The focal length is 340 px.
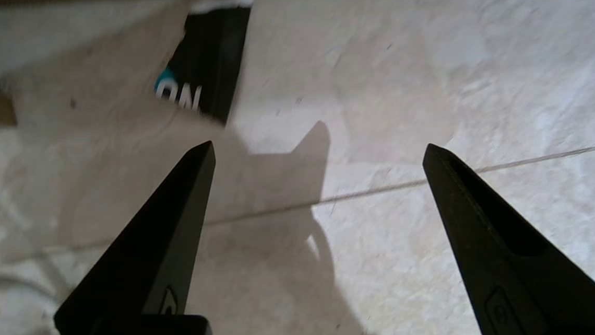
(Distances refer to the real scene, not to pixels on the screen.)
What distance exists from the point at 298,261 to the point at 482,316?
4.74 inches

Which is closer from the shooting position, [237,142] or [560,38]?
[237,142]

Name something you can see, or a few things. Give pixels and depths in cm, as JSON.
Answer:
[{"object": "slim black wrapper", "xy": [207, 60], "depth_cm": 17.0}]

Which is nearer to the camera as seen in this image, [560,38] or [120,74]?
[120,74]

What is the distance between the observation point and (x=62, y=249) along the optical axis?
0.549 feet

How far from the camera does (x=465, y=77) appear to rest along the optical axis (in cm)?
21.6

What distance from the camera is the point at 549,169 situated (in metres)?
0.234

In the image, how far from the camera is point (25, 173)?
0.162m

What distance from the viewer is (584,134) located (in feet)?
0.788

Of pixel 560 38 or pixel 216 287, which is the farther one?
pixel 560 38

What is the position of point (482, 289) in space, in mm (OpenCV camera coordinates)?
(46, 30, 85)

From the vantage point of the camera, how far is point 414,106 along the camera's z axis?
0.209 m

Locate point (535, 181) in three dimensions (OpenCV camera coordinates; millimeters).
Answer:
(160, 9, 232)

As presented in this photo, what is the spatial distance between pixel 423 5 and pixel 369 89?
6.3cm

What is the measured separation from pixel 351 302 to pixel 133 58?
18.1 cm

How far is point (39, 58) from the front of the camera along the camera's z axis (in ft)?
0.528

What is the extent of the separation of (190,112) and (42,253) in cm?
10.1

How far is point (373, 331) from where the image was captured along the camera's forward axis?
8.18 inches
